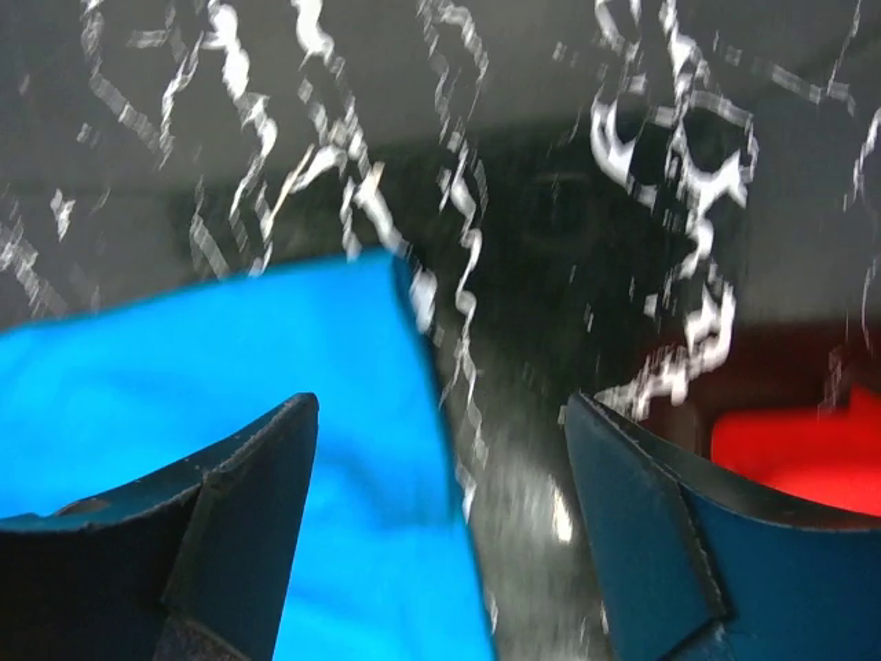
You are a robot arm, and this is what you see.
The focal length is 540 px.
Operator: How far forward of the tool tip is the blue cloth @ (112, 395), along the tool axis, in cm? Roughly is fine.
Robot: 5
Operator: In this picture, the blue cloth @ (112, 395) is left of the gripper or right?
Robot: left
